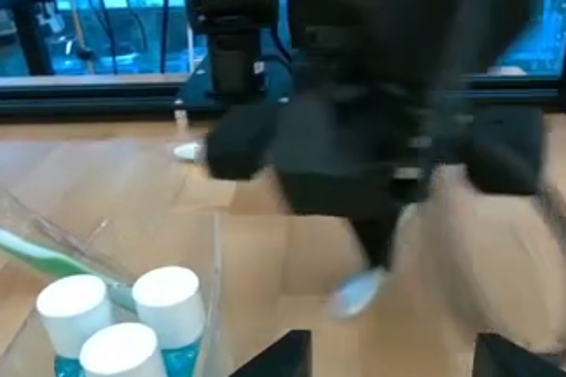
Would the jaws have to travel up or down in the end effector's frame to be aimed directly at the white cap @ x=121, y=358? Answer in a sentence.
In the end effector's frame, pointing straight at the white cap @ x=121, y=358 requires the gripper to move down.
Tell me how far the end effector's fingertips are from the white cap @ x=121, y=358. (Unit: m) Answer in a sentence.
The gap from the gripper tips to the white cap @ x=121, y=358 is around 0.094m.
